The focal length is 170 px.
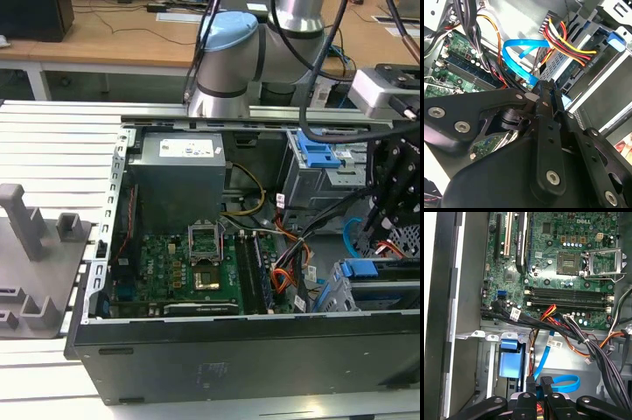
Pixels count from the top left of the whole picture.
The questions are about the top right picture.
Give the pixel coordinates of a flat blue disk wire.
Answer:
(525,52)

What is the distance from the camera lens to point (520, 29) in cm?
29.2

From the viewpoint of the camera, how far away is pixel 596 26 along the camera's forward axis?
0.522 ft

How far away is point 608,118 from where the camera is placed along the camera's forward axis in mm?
223

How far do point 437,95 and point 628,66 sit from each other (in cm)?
34.3

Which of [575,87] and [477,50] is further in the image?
[477,50]

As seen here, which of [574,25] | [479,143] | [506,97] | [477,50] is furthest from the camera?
[479,143]

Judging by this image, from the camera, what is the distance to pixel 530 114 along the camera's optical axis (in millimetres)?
111

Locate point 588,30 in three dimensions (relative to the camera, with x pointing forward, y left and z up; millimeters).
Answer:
(167, -60, 73)

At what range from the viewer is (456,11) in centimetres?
18.8

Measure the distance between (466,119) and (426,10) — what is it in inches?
4.48

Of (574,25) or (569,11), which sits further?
(569,11)

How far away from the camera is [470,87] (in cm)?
33.8

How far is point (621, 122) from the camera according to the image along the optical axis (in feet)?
0.60

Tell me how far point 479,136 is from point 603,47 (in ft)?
0.44

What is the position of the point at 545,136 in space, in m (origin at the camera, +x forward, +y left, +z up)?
(0.082, -0.008, -0.016)

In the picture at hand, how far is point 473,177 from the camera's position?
58mm
